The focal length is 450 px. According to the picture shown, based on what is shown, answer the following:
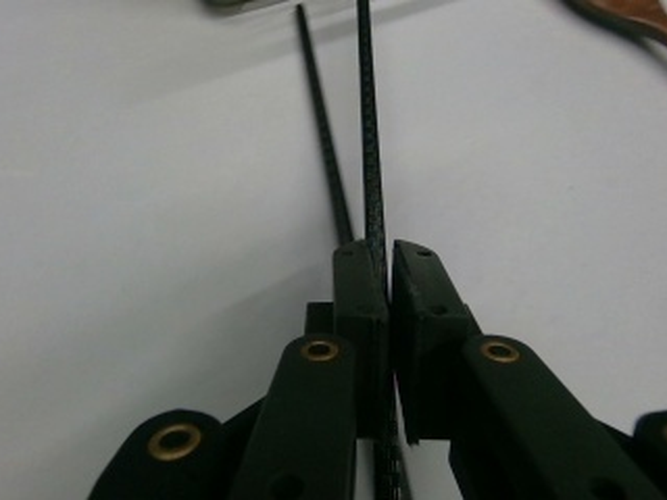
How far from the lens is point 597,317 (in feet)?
0.469

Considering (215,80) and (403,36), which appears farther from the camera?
(403,36)

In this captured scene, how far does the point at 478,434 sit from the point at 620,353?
98 millimetres

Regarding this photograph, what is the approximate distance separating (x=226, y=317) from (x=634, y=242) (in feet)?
0.466

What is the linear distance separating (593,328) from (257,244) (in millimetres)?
110

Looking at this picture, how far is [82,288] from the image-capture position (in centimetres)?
13.6

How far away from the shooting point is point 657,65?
203 mm

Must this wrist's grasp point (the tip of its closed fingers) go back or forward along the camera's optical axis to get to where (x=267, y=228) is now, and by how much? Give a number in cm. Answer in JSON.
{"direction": "forward", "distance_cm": 3.7}

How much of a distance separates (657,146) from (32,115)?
0.790 ft

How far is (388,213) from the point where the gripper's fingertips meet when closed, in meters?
0.048

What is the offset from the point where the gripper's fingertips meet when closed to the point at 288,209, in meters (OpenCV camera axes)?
(-0.027, -0.021, 0.040)

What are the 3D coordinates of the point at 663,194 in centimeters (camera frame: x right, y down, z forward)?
(12.6, -2.1, 16.8)

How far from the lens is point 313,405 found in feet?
0.197

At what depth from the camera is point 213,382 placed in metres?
0.126

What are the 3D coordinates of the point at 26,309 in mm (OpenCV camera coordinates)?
(-89, 17, 132)

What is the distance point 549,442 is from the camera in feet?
0.173

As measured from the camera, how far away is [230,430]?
6.3 cm

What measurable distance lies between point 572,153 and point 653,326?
71 millimetres

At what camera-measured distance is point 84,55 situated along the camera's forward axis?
17.9 centimetres

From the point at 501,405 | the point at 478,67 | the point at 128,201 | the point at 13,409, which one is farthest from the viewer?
the point at 478,67

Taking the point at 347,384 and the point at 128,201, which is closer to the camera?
the point at 347,384

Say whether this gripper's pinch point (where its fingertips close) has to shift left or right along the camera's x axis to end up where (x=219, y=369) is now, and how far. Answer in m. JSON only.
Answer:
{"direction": "left", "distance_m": 0.044}

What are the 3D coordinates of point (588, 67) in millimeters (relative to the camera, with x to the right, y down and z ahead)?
(115, -82, 200)

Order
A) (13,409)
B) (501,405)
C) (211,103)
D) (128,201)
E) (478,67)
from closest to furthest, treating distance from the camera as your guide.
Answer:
(501,405) → (13,409) → (128,201) → (211,103) → (478,67)

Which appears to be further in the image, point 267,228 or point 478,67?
point 478,67

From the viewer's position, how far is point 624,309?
14.5 centimetres
